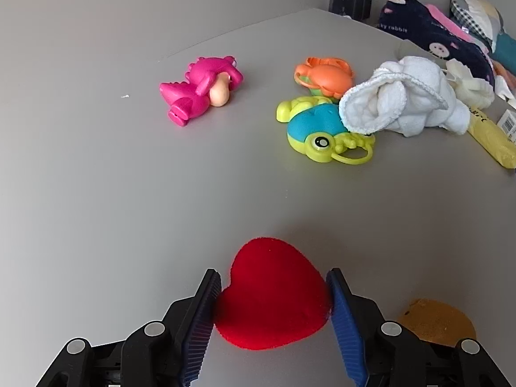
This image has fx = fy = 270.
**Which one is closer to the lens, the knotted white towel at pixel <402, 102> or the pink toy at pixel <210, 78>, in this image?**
The knotted white towel.

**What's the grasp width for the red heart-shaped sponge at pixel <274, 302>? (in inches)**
1.6 inches.

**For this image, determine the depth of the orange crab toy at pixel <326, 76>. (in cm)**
19.3 centimeters.

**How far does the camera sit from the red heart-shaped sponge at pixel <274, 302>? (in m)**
0.100 meters.

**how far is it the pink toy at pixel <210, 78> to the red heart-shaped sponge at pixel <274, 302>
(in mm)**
158 millimeters.

